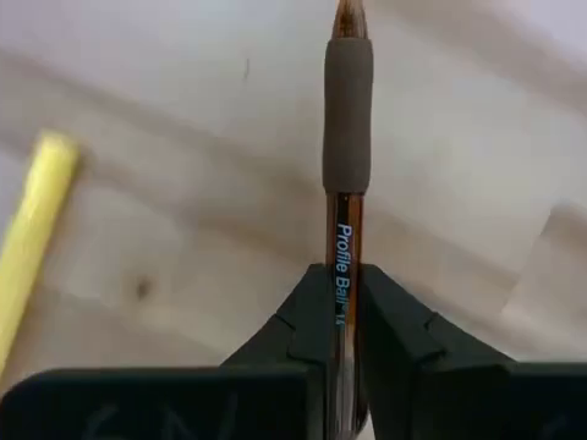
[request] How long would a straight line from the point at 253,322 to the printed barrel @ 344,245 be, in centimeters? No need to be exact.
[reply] 5 centimeters
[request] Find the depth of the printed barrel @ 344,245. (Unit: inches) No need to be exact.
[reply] 4 inches
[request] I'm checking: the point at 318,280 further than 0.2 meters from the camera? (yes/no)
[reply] no
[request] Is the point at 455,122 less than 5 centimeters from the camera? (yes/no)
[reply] no
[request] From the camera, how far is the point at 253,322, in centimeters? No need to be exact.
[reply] 12 centimeters
